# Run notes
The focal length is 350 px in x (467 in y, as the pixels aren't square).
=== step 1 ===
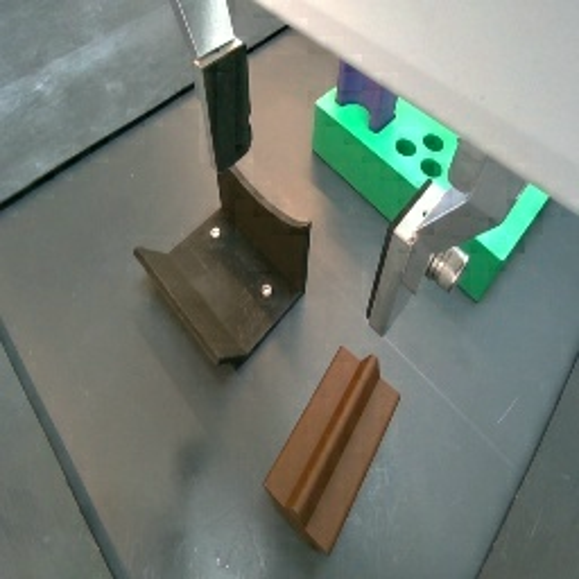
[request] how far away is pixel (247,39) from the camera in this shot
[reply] approx. 525 mm
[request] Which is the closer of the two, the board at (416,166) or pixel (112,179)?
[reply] the board at (416,166)
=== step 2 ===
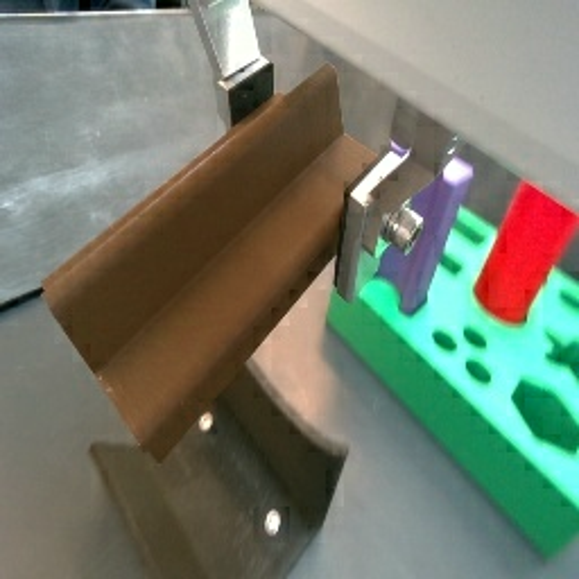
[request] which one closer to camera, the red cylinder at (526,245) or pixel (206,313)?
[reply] pixel (206,313)
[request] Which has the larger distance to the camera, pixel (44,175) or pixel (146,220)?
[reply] pixel (44,175)
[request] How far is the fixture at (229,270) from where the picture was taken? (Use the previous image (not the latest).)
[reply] approx. 346 mm
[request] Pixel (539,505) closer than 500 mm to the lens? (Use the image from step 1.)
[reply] yes
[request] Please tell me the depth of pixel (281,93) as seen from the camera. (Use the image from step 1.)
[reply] approx. 487 mm
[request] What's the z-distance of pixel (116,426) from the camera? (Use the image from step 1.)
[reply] approx. 285 mm
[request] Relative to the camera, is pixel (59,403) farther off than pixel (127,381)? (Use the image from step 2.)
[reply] yes
